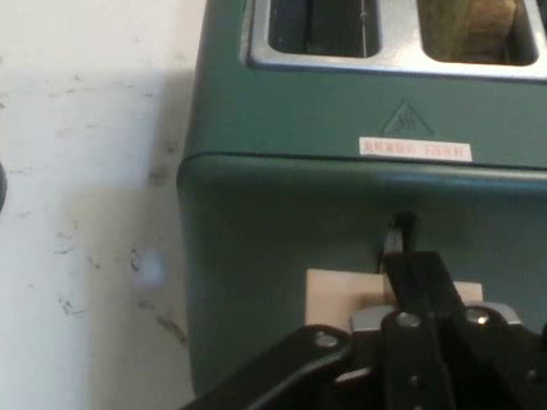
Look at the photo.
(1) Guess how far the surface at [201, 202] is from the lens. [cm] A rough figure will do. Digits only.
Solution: 21
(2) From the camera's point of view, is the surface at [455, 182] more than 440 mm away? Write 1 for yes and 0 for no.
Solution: 0
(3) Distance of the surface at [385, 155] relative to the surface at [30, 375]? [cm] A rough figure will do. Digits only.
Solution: 20
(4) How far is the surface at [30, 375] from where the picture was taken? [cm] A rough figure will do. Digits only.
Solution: 33
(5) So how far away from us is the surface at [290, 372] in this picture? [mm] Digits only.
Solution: 128
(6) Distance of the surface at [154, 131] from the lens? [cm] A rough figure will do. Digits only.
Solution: 42
